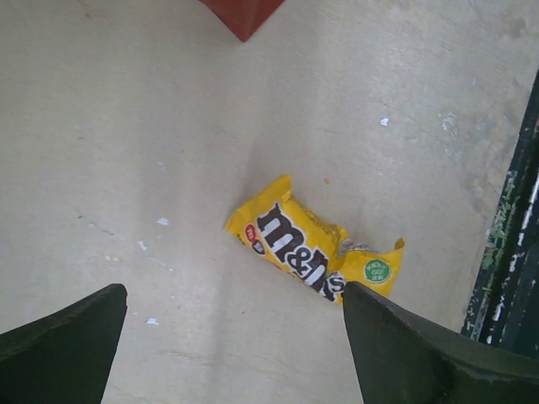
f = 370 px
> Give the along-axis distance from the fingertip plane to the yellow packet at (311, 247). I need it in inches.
2.2 in
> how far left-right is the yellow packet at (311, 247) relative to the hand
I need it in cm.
4.2 cm to the right
